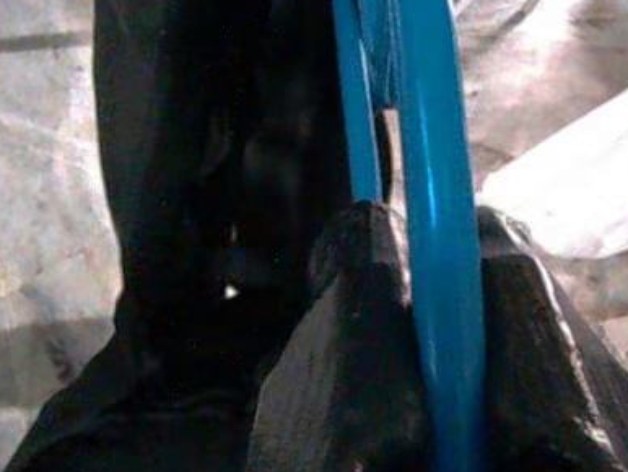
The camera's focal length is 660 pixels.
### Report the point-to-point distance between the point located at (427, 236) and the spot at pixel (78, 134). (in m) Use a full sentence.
A string stretched from the point located at (427, 236) to the spot at pixel (78, 134) would measure 0.86 m.

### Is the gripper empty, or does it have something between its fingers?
Something between its fingers

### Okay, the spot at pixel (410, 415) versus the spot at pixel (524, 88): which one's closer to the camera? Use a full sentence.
Comparing the spot at pixel (410, 415) with the spot at pixel (524, 88), the nearer to the camera is the spot at pixel (410, 415).

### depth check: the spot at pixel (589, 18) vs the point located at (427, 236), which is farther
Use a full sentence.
Comparing how far the spot at pixel (589, 18) and the point located at (427, 236) are from the camera, the farther is the spot at pixel (589, 18).

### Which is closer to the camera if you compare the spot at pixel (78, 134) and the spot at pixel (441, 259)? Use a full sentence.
For the spot at pixel (78, 134) versus the spot at pixel (441, 259), closer to the camera is the spot at pixel (441, 259).

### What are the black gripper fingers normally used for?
Grasping and holding objects

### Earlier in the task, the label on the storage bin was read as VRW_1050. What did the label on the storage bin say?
The storage bin's label said VRW_1050.

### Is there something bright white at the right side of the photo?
Yes, there is a bright white shape at the right side.

